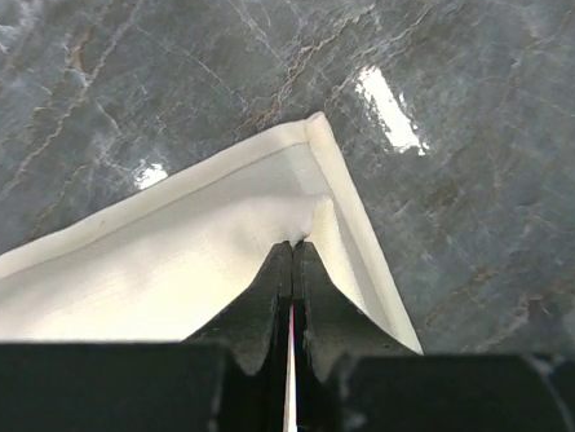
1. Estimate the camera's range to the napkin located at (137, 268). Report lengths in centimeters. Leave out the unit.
21.2
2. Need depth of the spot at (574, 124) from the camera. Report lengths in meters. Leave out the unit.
0.206
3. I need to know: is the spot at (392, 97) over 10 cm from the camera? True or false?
true
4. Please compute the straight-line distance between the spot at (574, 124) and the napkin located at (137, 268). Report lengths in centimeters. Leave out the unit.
19.1
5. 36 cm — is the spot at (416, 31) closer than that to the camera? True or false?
true
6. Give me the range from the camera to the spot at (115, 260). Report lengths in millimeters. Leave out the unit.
213
